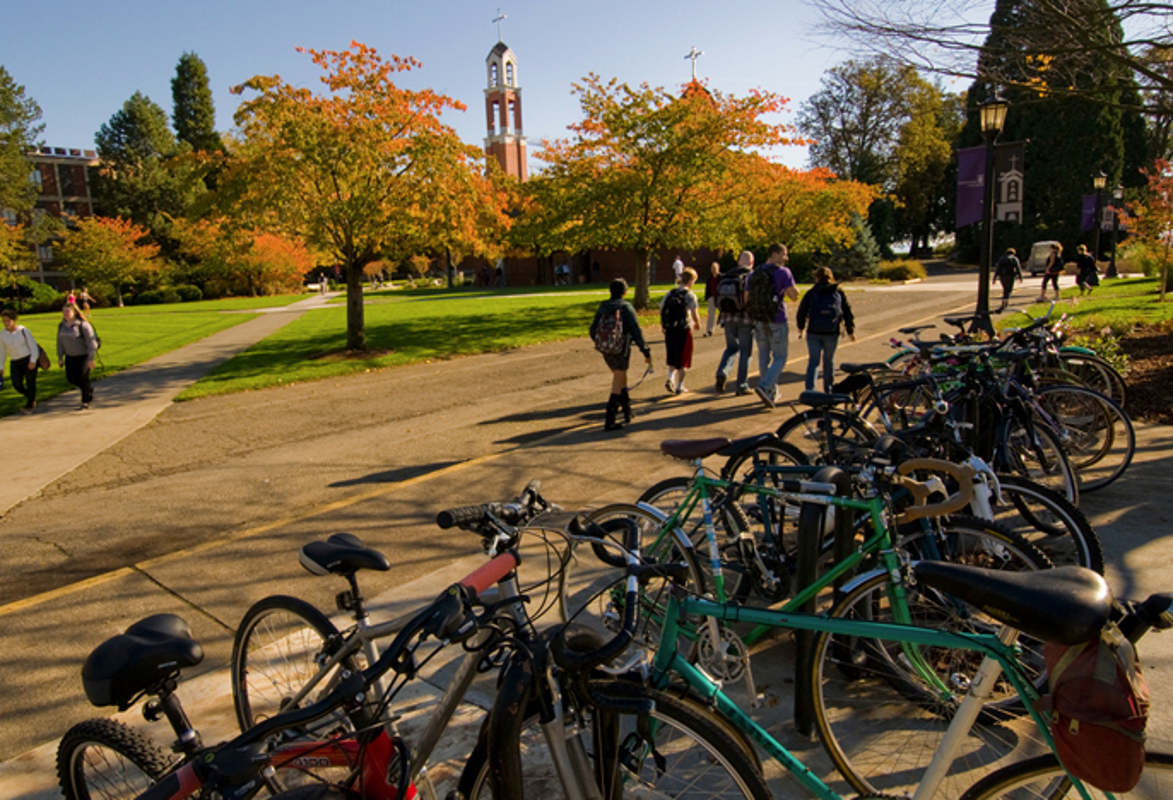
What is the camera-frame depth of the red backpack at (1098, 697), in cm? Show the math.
Opposite edges: (1109, 623), (1109, 791)
Real size across the view: about 36.4 cm
Apparent size = 791 - 623 = 168 px
Focal length: about 750 px
Depth = focal length * real size / apparent size = 750 * 36.4 / 168 = 162.5 cm
